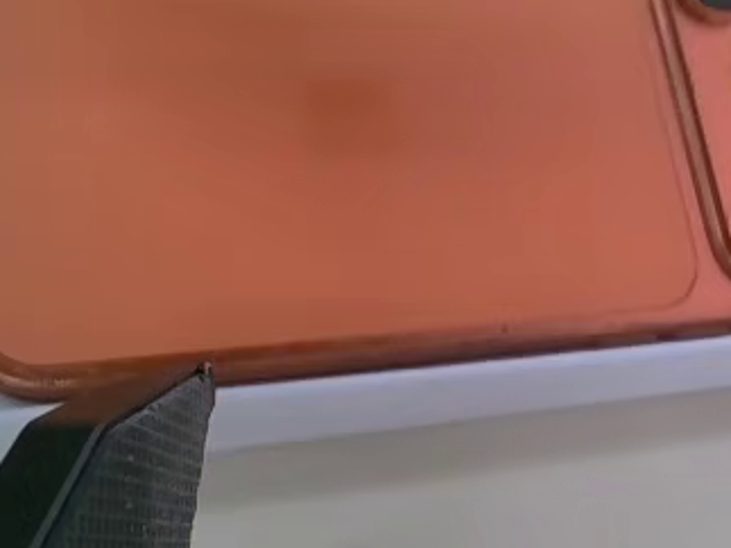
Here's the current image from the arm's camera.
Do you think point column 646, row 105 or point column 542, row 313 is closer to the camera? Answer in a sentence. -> Comparing point column 646, row 105 and point column 542, row 313, the smaller distance from the camera belongs to point column 542, row 313.
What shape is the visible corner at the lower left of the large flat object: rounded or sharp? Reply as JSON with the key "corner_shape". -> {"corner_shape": "rounded"}
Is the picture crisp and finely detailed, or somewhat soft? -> The picture is somewhat soft, with little fine detail.
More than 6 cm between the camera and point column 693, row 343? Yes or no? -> Yes
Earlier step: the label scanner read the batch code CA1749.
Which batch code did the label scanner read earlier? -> The scanner read batch code CA1749.
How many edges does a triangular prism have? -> Nine edges
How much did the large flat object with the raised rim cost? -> I can't tell its price from the photo.
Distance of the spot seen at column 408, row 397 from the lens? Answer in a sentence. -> The z-distance from the camera to the spot seen at column 408, row 397 is 13.7 cm.
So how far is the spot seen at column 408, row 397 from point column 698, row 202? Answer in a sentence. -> The spot seen at column 408, row 397 and point column 698, row 202 are 6.6 cm apart.
